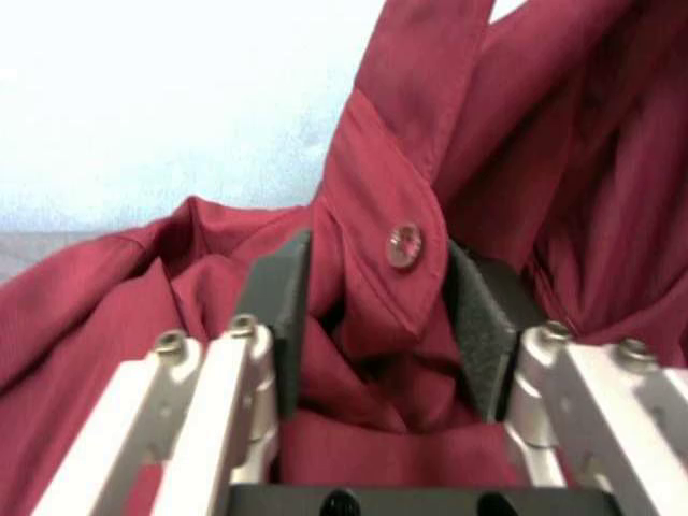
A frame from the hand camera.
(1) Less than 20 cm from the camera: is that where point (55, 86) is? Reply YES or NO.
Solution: NO
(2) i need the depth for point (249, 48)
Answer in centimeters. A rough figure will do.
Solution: around 37 cm
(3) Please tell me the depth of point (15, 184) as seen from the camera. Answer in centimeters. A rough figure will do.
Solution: around 37 cm
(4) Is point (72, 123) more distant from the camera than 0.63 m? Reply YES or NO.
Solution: NO
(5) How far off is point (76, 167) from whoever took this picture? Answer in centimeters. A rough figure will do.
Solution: around 38 cm
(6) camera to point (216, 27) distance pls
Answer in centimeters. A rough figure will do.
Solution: around 35 cm
